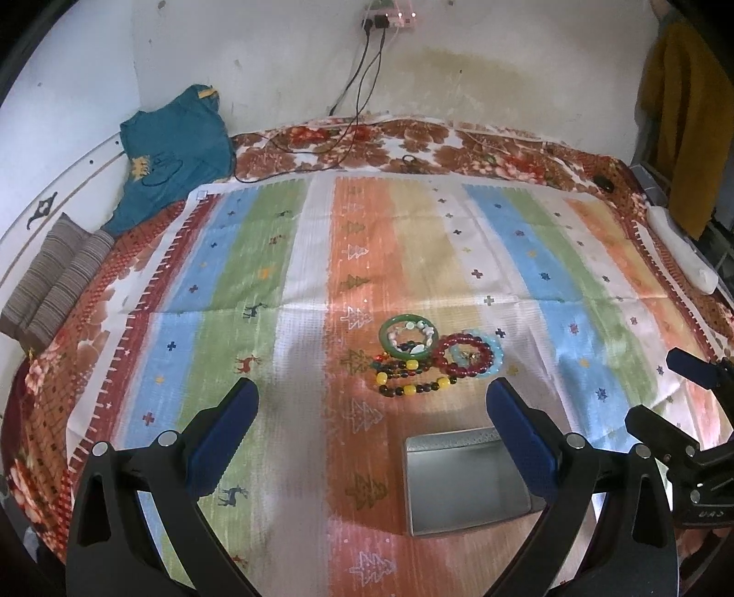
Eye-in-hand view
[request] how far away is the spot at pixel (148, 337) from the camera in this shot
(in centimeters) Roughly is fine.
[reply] About 33 centimeters.
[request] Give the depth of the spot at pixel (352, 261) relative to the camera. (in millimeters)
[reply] About 446 millimeters.
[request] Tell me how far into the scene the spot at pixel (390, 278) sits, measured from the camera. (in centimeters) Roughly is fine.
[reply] About 42 centimeters.
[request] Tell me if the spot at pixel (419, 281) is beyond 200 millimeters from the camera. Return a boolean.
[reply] True
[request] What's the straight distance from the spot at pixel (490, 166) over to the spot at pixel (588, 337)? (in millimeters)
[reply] About 596 millimeters.
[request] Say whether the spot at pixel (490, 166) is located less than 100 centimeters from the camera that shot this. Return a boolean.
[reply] True
